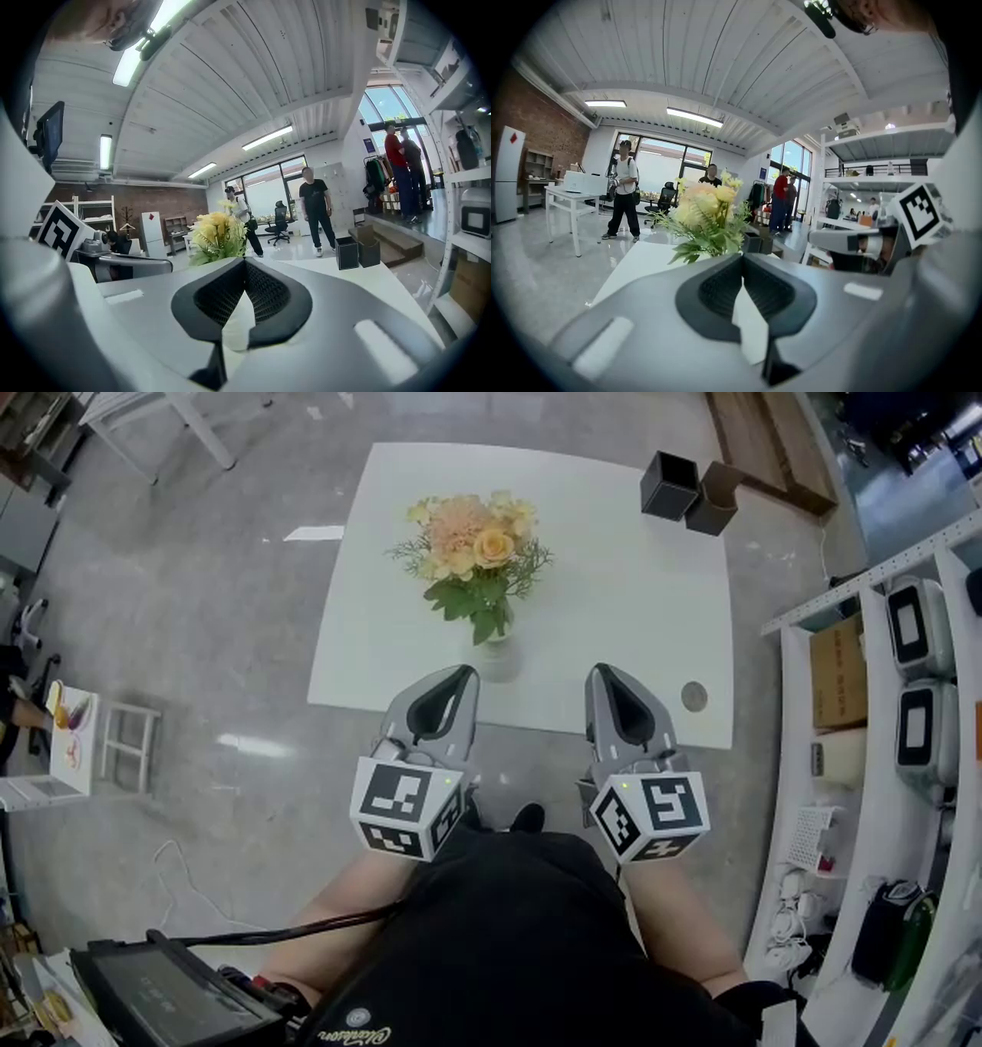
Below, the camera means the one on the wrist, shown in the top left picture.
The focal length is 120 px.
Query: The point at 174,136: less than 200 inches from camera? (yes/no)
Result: yes
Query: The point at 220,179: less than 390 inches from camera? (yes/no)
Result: yes
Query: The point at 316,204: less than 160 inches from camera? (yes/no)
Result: yes
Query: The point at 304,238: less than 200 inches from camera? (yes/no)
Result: yes
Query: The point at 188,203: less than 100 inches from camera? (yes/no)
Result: no
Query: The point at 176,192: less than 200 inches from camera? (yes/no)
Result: yes
